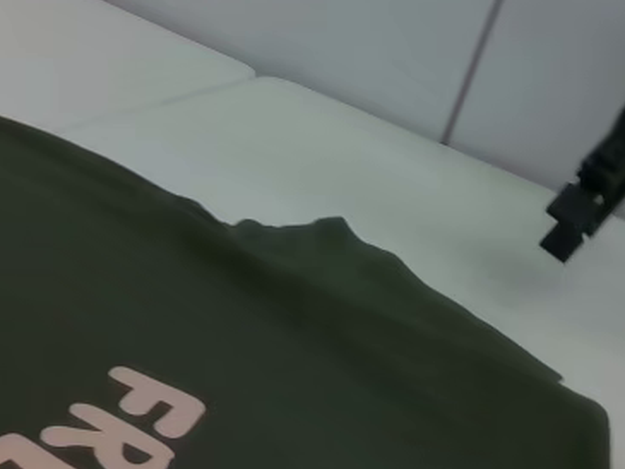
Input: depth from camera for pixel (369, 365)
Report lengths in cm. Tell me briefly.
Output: Close to 52.2 cm.
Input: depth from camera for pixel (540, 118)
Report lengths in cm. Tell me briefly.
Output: Close to 88.0 cm.
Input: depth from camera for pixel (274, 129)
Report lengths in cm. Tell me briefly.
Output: Close to 82.7 cm.
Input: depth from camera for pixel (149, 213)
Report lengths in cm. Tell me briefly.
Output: Close to 60.4 cm.
